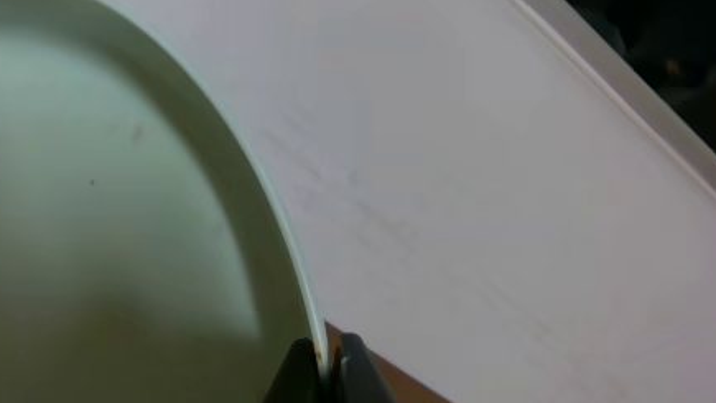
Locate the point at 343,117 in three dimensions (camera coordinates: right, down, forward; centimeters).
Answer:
(-1.4, -7.1, 45.2)

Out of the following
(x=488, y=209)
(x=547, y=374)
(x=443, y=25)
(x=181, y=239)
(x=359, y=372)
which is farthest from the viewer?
(x=547, y=374)

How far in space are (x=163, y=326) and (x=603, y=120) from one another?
425mm

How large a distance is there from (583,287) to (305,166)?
0.304 meters

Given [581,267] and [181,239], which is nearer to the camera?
[181,239]

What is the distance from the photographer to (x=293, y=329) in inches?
4.61

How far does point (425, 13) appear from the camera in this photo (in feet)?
1.331

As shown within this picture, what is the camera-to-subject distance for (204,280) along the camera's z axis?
0.404 feet

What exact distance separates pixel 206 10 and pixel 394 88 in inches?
6.33

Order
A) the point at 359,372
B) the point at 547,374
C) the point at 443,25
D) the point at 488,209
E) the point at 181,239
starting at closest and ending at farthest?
the point at 359,372 < the point at 181,239 < the point at 443,25 < the point at 488,209 < the point at 547,374

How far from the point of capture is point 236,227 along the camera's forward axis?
0.397 feet

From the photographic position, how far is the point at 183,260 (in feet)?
0.407

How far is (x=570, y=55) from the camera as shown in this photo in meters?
0.431

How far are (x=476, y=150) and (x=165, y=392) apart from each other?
38.4 cm

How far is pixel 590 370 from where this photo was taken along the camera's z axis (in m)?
0.619

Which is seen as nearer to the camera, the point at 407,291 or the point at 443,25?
the point at 443,25

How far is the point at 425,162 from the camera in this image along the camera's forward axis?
1.563 feet

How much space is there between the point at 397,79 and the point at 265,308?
342 millimetres

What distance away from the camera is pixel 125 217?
0.415ft

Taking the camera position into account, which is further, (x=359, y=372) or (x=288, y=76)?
(x=288, y=76)

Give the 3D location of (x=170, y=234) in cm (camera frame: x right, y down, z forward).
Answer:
(-4.5, 0.8, 12.4)

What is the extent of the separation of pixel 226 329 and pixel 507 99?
37.4 cm

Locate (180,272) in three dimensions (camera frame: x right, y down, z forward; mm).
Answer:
(-42, 17, 125)
